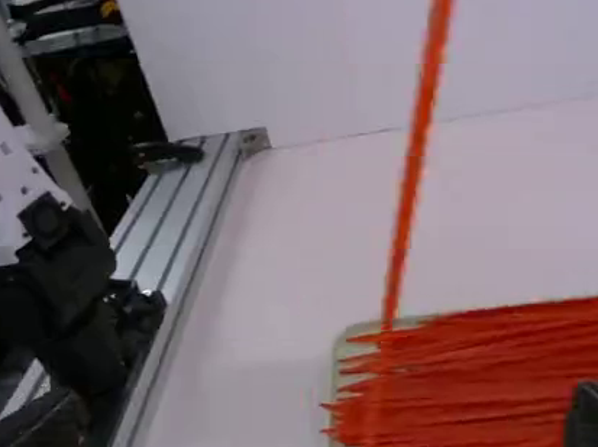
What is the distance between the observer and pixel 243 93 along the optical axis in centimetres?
83.4

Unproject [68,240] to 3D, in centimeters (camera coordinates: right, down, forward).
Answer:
(-16.3, 1.2, 41.1)

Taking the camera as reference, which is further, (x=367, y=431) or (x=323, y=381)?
(x=323, y=381)

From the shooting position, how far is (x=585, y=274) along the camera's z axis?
51.1 centimetres

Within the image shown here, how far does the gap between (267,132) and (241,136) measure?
4.0 cm

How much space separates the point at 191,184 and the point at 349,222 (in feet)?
0.750

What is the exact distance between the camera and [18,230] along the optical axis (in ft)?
1.245

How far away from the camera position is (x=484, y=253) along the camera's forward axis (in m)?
0.565

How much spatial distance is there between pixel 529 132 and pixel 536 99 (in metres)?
0.085

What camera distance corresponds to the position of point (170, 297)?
57.1 centimetres

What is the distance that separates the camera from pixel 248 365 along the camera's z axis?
1.689 ft

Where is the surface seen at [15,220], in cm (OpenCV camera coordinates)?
(-18.6, -0.2, 37.9)

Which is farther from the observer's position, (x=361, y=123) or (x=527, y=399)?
(x=361, y=123)

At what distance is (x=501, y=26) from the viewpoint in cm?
74.6

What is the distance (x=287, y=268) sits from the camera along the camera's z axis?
618 mm

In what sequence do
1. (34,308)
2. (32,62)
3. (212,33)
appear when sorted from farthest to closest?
1. (32,62)
2. (212,33)
3. (34,308)

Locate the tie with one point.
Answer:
(427, 87)

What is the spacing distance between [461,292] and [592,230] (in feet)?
0.518
